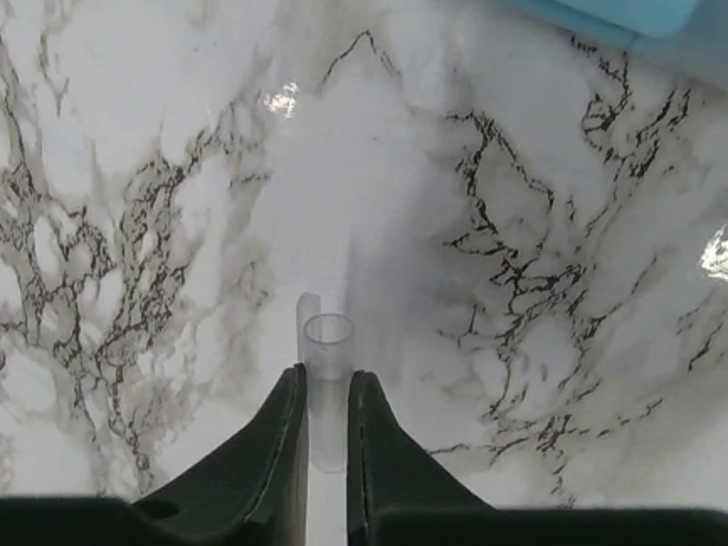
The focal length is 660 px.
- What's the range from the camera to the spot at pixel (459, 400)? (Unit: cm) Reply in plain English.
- The estimated depth of the spot at pixel (459, 400) from the camera is 16.8cm.
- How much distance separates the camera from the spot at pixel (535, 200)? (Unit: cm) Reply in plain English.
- The spot at pixel (535, 200) is at a depth of 13.5cm.
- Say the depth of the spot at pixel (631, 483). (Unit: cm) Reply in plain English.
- In this image, the depth of the spot at pixel (631, 483) is roughly 16.1cm.
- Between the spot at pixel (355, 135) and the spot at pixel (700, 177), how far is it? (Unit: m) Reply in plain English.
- Going straight from the spot at pixel (700, 177) to the spot at pixel (355, 135) covers 0.068m.
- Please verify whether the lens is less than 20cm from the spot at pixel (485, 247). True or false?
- true
